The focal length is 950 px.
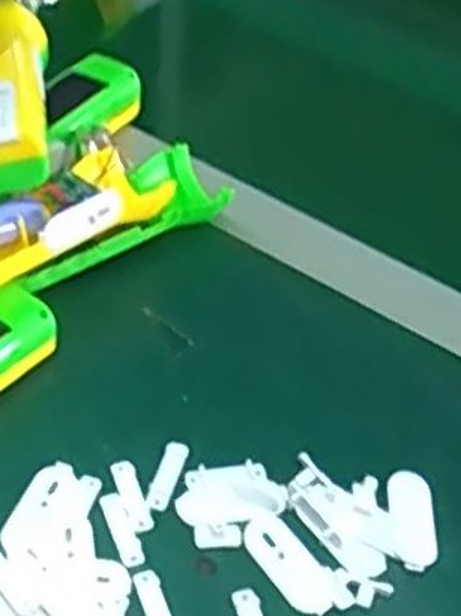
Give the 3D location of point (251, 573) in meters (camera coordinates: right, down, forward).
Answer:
(0.009, 0.113, 0.397)

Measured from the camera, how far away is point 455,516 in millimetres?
431

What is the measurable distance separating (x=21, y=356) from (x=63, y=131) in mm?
163

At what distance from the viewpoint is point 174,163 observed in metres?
0.56

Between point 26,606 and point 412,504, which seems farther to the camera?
point 412,504

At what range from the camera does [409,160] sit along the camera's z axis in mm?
1065

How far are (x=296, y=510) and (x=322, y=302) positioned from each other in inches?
5.53

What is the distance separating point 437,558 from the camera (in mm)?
410

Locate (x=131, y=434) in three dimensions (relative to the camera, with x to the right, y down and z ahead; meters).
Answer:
(-0.046, 0.060, 0.441)

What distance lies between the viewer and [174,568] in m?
0.40

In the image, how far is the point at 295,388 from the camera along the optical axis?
47.0cm

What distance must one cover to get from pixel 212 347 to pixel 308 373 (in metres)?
0.05

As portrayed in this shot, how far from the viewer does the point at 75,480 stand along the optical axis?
1.377 feet

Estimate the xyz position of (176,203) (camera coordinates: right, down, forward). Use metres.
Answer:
(-0.030, -0.056, 0.535)

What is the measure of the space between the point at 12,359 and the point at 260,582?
156 mm

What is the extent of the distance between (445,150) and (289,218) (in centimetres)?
51.7

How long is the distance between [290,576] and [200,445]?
77 millimetres

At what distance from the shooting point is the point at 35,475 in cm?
41.7

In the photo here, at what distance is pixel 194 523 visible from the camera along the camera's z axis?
0.41 m
